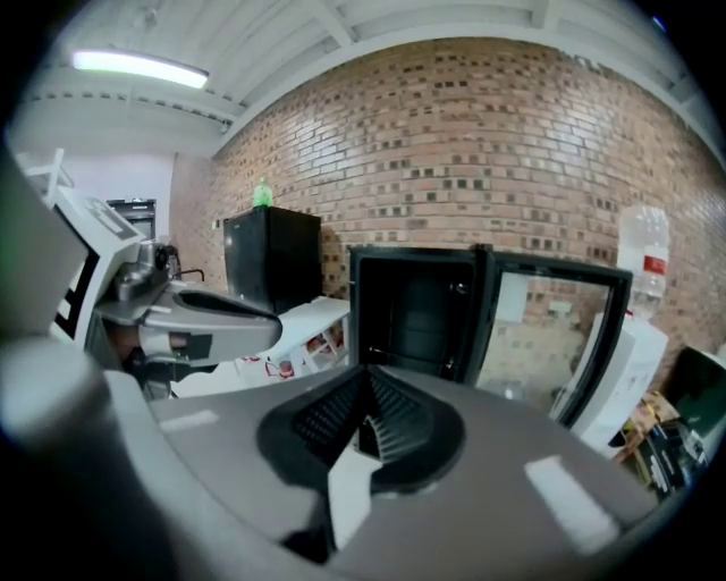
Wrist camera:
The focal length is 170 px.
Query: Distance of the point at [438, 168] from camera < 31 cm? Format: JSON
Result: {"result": false}
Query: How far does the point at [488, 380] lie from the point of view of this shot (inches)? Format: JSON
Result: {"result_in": 28.3}
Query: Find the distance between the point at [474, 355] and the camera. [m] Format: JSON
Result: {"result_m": 0.339}
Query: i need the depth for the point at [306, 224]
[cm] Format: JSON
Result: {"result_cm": 82.9}
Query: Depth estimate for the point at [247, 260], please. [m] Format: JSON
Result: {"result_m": 0.690}
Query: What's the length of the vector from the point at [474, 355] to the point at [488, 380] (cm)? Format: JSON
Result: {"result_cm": 64.4}
